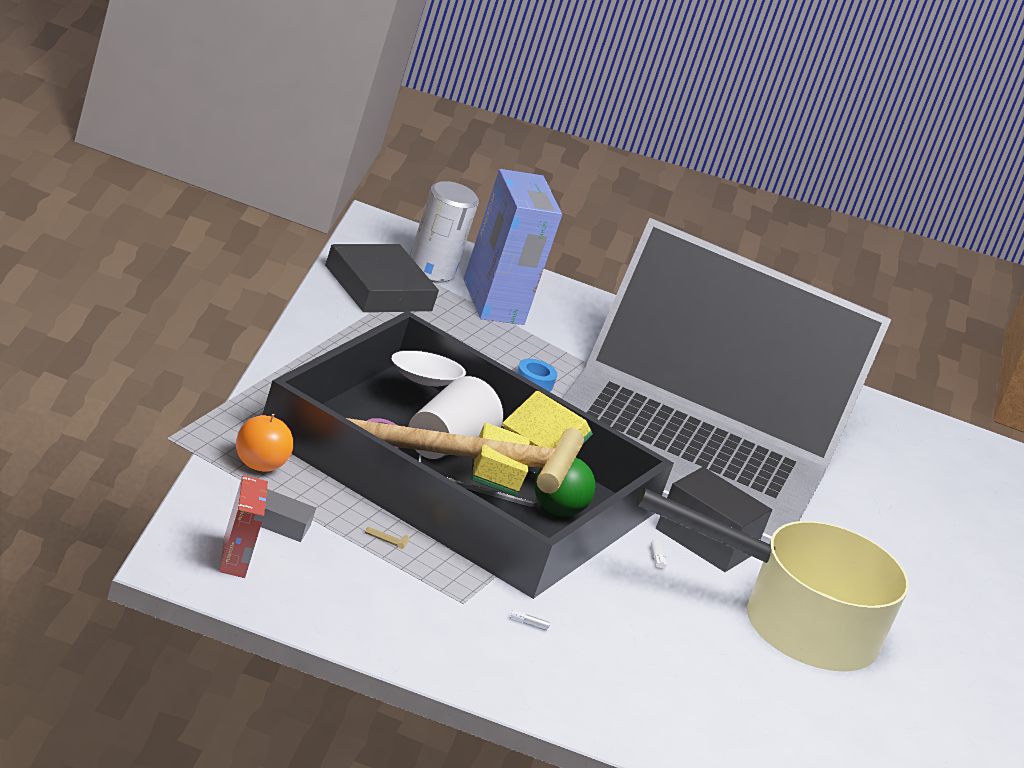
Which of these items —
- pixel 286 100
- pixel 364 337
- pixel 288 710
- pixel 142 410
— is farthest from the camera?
pixel 286 100

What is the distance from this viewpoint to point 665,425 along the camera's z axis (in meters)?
4.00

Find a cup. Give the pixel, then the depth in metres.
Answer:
[459, 410], 3.747 metres

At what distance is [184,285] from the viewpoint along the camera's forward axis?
19.250 feet

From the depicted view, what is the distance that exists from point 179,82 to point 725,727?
2.96 m

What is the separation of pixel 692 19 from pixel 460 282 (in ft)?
8.97

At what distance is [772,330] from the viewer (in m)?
4.05

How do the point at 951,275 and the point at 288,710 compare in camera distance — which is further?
the point at 951,275

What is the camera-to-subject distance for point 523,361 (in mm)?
4021

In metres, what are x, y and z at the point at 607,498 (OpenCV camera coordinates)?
(0.116, 0.139, 3.820)

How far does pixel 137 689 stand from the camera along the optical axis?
4757 mm

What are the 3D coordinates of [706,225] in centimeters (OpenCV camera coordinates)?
(41.9, -34.2, 676.0)

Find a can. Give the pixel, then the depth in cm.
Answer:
[444,230], 413.5 cm

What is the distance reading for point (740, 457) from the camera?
3983 mm

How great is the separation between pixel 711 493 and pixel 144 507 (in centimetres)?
165.3

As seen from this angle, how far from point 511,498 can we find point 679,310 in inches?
17.80

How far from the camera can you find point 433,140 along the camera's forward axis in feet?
22.07

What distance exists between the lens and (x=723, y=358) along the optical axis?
4054 millimetres
